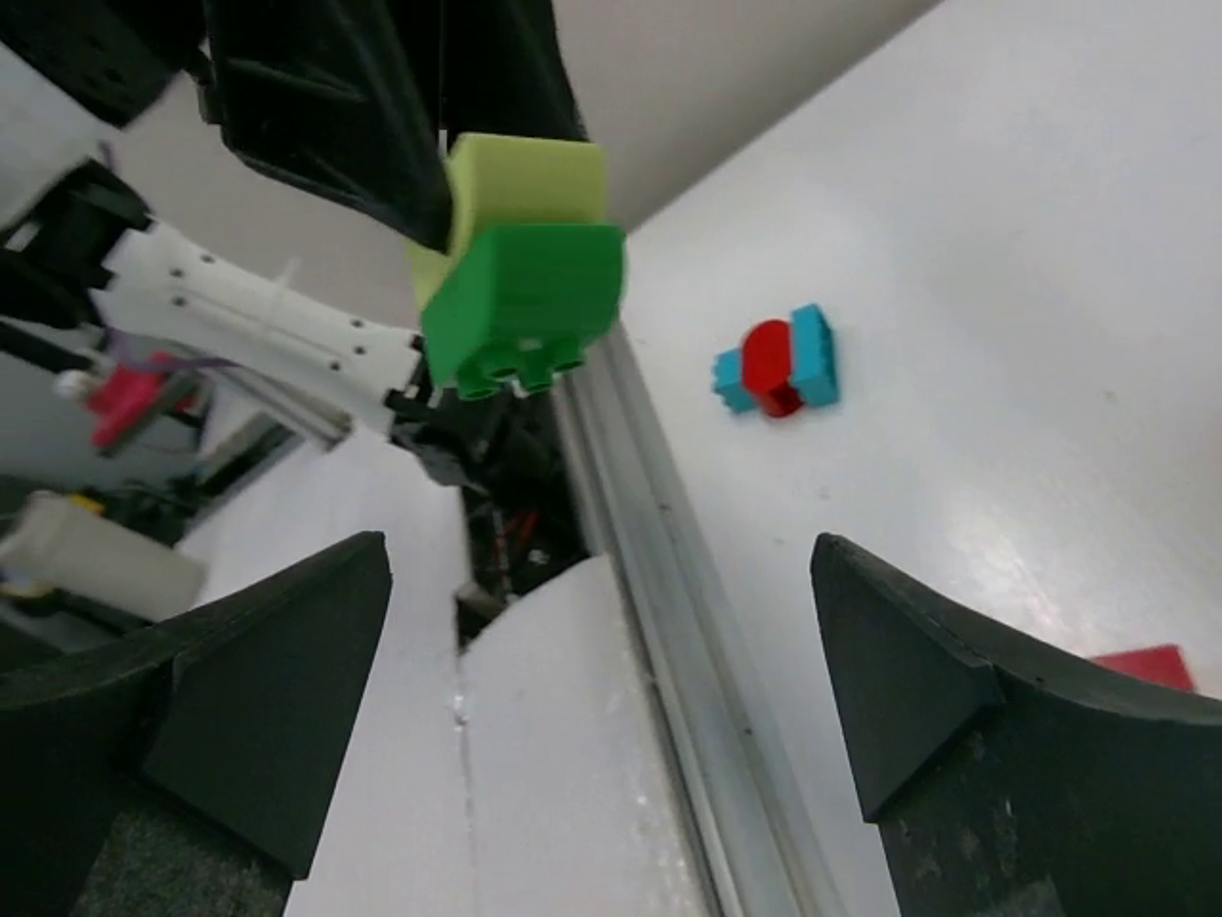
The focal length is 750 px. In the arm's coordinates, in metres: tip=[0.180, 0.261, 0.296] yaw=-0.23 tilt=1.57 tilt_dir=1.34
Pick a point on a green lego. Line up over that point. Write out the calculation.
Green lego: pixel (531, 291)
Spot straight below the gripper: (966, 838)
Error right in the picture ≈ 0.007 m (measured in the arm's xy plane; from this camera angle, the point appears left of the landing spot)
Error up in the picture ≈ 0.039 m
Picture right, in the arm's axes = (cos(yaw), sin(yaw)) = (cos(-0.23), sin(-0.23)) = (0.974, -0.228)
Picture up, in the arm's axes = (-sin(yaw), cos(yaw)) = (0.228, 0.974)
Move = error right * picture right + error up * picture up = 0.007 * (0.974, -0.228) + 0.039 * (0.228, 0.974) = (0.016, 0.036) m
Target = tip + move = (0.180, 0.261) + (0.016, 0.036) = (0.196, 0.297) m
Distance to move = sqrt(0.016^2 + 0.036^2) = 0.039 m
Already lined up (within 0.02 m)? 0.039 >= 0.02, so no
